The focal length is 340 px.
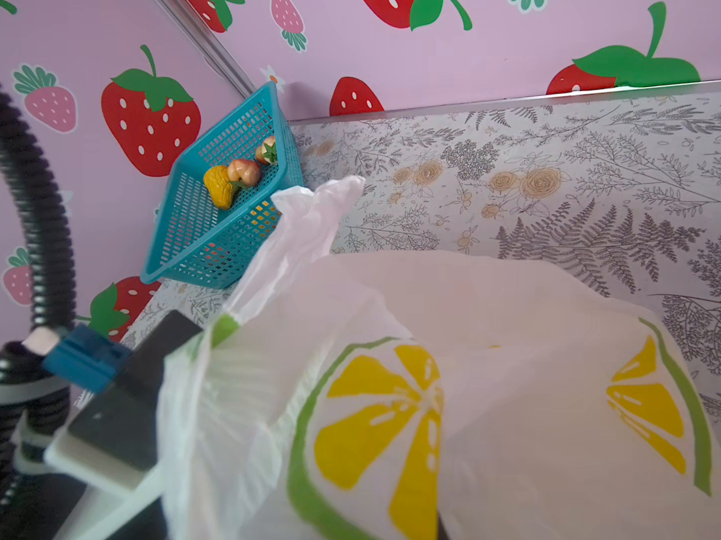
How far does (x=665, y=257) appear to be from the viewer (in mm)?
249

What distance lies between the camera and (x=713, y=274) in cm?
22.7

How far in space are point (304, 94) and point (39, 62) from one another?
0.430 meters

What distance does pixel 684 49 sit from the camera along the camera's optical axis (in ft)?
0.998

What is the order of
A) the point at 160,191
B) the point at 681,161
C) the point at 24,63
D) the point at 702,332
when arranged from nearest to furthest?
the point at 702,332, the point at 681,161, the point at 24,63, the point at 160,191

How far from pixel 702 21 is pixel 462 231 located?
0.283m

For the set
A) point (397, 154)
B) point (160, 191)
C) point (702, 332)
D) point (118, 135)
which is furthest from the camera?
point (160, 191)

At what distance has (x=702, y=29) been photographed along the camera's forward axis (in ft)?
0.936

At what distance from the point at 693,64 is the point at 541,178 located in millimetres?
180

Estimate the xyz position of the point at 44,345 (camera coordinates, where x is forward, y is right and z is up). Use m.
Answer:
(0.101, -0.087, -0.019)

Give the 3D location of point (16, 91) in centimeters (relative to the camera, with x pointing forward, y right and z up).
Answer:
(56.9, -54.7, 27.0)

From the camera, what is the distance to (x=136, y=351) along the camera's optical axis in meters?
0.098

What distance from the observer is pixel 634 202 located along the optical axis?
281mm

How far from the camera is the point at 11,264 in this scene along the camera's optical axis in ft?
2.007

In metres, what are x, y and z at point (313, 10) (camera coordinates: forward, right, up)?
(0.525, -0.073, 0.387)

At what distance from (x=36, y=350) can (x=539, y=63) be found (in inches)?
19.72

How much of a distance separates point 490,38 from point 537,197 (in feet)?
0.703

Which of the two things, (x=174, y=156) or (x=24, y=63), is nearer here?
(x=24, y=63)

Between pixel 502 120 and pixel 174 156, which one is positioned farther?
pixel 174 156

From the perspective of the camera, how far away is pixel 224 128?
2.286 feet

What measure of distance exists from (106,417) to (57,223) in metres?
0.057

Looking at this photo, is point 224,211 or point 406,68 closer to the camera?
point 406,68

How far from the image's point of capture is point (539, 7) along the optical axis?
347 millimetres
